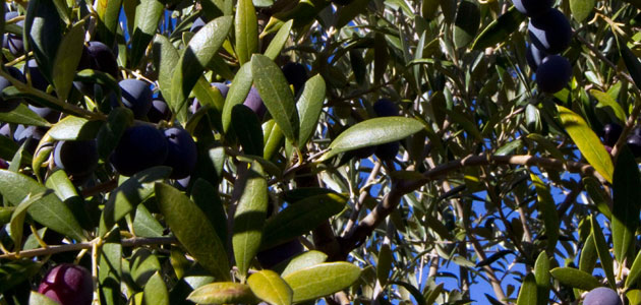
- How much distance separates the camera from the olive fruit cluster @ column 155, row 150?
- Approximately 41.4 centimetres
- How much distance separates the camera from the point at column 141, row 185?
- Approximately 38.8 centimetres
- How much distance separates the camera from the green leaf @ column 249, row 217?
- Approximately 38.4 centimetres
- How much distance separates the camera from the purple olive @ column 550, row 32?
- Approximately 54.7 centimetres
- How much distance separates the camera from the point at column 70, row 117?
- Approximately 42.2 centimetres
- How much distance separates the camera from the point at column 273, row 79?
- Approximately 42.6 centimetres
